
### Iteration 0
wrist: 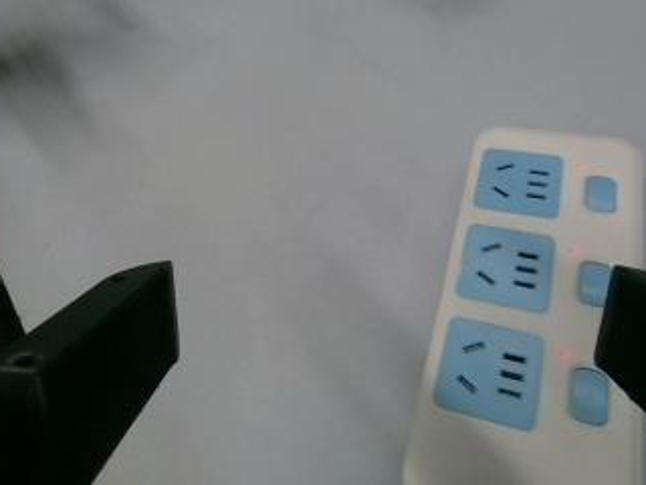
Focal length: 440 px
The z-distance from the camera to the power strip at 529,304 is 16.1 cm.
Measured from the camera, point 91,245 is 26.8 cm away.
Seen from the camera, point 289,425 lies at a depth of 19.2 cm.

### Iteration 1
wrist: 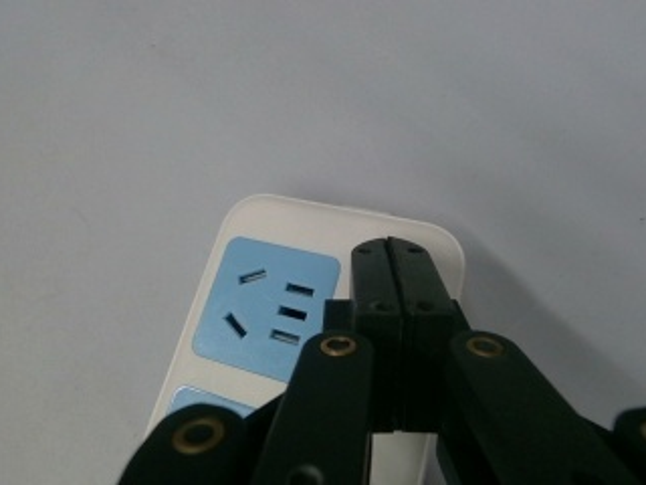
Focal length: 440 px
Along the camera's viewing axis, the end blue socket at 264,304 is 11.7 cm out.
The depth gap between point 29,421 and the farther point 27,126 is 4.8 cm.
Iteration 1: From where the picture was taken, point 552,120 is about 14.4 cm away.

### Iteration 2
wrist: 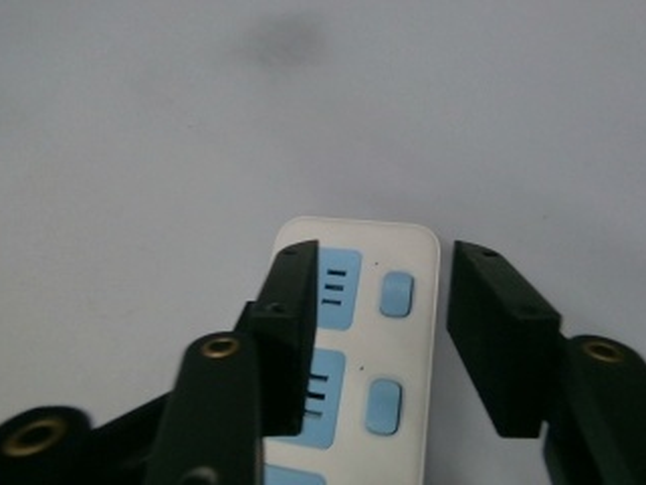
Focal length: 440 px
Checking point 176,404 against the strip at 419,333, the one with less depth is point 176,404.
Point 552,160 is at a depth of 21.3 cm.
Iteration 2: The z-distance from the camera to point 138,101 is 29.0 cm.
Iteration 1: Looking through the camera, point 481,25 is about 16.2 cm away.
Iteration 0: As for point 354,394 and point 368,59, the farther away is point 368,59.
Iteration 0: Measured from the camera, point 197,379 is 21.2 cm away.
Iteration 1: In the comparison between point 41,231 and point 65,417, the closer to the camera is point 65,417.
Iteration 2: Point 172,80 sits 29.3 cm from the camera.
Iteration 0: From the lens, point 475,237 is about 17.9 cm away.
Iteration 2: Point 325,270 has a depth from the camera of 17.9 cm.
